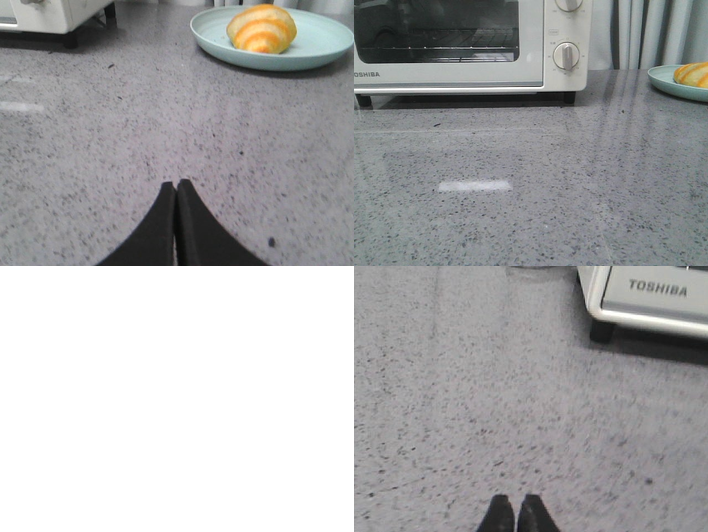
Q: what depth is the spot at pixel x=421, y=313 at
A. 0.341 metres B. 0.209 metres
A: A.
Q: Could you estimate how far the spot at pixel x=607, y=364 is from the camera?
A. 0.302 metres B. 0.485 metres
A: A.
Q: How do the spot at pixel x=413, y=350 and the spot at pixel x=515, y=483 compare, which is closer to the camera?
A. the spot at pixel x=413, y=350 B. the spot at pixel x=515, y=483
A: B.
Q: Estimate depth: the spot at pixel x=561, y=318.
A. 0.183 metres B. 0.369 metres
A: B.
Q: Compute the depth of the spot at pixel x=555, y=481 in camera coordinates.
A. 0.698 metres B. 0.103 metres C. 0.196 metres D. 0.370 metres
A: C.
Q: Now find how far the spot at pixel x=555, y=481 is from the spot at pixel x=561, y=318.
A. 0.836 metres B. 0.416 metres C. 1.680 metres D. 0.207 metres
A: D.
Q: Could you tell me how far apart the spot at pixel x=607, y=364 and the spot at pixel x=436, y=367 really are?
A. 0.123 metres B. 0.372 metres C. 0.214 metres D. 0.646 metres
A: A.
Q: Could you tell me how far apart the spot at pixel x=515, y=483 and the spot at pixel x=413, y=350 really are?
A. 0.215 metres B. 0.091 metres C. 0.140 metres
A: C.
